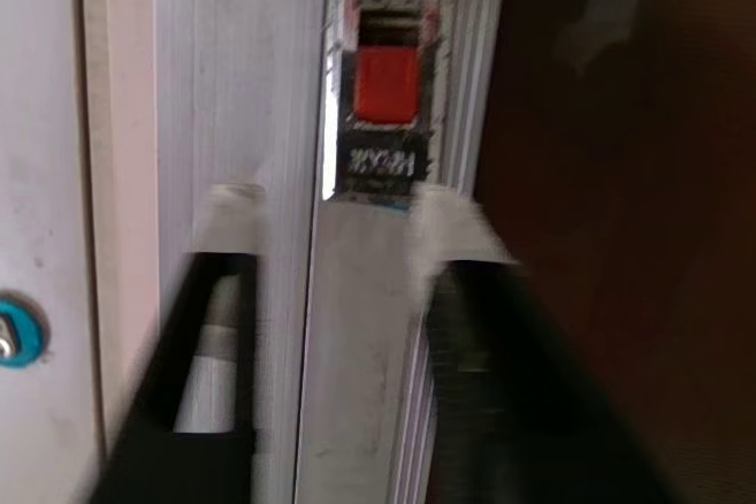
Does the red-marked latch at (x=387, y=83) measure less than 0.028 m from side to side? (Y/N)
Y
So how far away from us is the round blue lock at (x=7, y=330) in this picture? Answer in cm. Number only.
46.1
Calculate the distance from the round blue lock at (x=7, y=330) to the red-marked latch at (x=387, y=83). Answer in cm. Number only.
38.9
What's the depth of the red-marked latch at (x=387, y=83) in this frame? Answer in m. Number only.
0.131
